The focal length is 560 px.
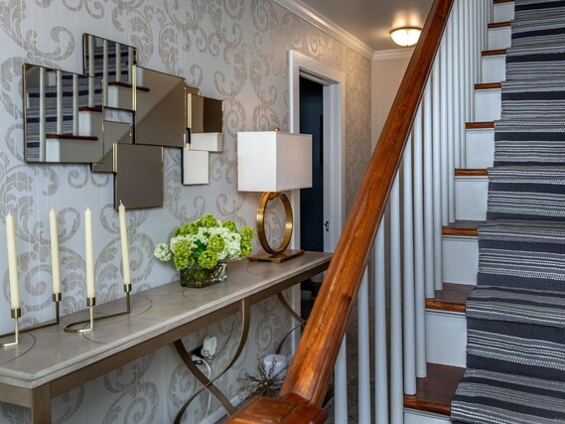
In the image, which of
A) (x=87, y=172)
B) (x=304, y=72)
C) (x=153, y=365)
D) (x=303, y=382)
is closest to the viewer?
(x=303, y=382)

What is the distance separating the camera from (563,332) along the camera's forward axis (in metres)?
1.48

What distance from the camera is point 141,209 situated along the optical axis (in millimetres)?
2362

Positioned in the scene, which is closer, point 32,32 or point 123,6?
point 32,32

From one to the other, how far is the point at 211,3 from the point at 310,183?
111 centimetres

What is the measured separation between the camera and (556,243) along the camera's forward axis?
5.63ft

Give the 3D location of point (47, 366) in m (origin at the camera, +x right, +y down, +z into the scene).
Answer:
(-0.61, 0.40, 1.45)

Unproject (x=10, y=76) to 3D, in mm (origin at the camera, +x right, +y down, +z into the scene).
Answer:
(-873, -433, 1796)

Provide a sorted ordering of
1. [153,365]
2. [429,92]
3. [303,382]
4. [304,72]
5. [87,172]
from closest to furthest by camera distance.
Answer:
[303,382], [429,92], [87,172], [153,365], [304,72]

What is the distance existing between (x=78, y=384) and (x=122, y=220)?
57 cm

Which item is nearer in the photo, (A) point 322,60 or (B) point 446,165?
(B) point 446,165

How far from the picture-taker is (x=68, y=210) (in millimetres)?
2014

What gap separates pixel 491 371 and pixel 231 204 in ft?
5.81

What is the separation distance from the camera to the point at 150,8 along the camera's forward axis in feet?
7.85

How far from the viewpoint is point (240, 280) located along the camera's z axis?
2.50 metres

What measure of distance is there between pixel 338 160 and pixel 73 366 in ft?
10.7

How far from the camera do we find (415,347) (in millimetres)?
1482

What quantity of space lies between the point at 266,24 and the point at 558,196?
2.04 m

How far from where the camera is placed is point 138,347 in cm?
175

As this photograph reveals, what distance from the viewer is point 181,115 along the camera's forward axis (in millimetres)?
2533

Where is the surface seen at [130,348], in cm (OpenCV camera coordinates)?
(-47, 42, 172)

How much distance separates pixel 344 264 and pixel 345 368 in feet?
0.68

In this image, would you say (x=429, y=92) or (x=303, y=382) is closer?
(x=303, y=382)
